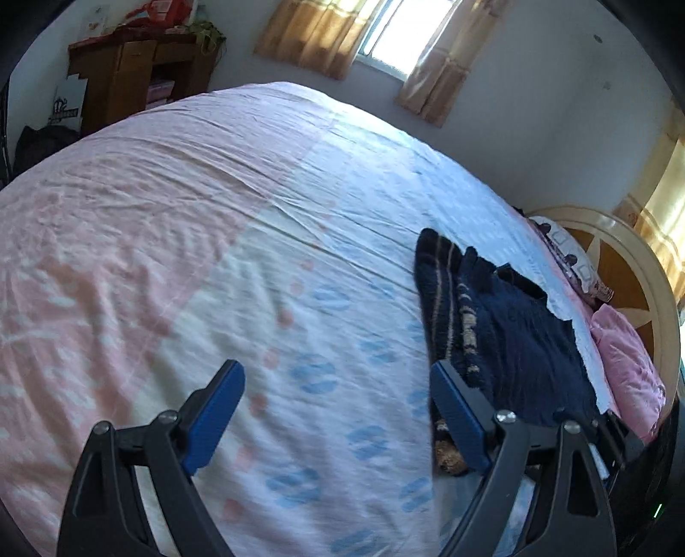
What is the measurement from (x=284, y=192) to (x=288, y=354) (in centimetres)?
19.4

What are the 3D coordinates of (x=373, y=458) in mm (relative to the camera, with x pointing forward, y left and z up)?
(139, -24, -102)

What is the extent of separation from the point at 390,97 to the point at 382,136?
1.384 metres

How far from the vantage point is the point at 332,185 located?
13.33 inches

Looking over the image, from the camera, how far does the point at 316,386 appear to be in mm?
156

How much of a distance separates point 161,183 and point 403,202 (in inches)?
14.03

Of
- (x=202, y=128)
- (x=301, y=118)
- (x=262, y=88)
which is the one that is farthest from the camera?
(x=262, y=88)

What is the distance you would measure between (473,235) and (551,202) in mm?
1773

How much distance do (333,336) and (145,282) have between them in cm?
13.6

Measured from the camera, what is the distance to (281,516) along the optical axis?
9.7cm

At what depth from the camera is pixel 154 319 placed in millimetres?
130

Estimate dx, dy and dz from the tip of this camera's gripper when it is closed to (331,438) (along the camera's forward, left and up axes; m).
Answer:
(0.008, 0.002, -0.049)

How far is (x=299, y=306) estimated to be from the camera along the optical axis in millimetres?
191

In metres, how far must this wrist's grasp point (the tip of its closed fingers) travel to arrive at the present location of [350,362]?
0.052

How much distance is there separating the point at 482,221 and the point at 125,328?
0.727 metres

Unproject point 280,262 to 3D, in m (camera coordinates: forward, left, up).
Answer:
(0.211, 0.044, 0.027)

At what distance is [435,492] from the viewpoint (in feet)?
0.447

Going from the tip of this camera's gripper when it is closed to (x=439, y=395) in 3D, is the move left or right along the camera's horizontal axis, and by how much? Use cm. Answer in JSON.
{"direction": "right", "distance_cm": 4.4}

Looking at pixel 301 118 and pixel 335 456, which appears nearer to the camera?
pixel 335 456

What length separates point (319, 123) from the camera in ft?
1.740

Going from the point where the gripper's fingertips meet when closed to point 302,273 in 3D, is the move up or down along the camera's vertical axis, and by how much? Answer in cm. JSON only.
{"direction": "up", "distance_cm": 5.2}

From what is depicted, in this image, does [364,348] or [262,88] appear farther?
[262,88]

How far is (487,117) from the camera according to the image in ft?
5.004

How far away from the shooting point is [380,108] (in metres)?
1.621

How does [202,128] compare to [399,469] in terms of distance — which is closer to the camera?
[399,469]

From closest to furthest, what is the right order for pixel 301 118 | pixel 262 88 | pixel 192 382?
pixel 192 382
pixel 301 118
pixel 262 88

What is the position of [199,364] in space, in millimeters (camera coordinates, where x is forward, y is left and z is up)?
(129, 75, -39)
